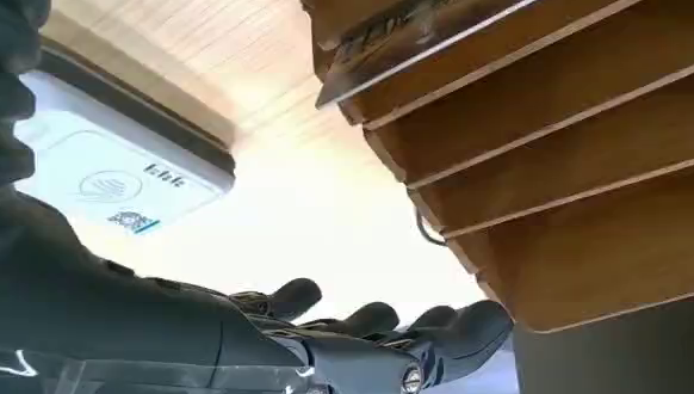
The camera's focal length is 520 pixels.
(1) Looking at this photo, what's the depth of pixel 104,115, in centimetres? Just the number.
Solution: 24.1
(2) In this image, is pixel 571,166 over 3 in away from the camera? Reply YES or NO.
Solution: YES
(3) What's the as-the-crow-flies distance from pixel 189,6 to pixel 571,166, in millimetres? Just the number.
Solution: 169
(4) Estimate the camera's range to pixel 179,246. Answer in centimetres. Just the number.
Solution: 41.5
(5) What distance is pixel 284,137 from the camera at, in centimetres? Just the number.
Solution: 30.9
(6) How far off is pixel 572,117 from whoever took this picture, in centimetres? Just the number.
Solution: 14.4
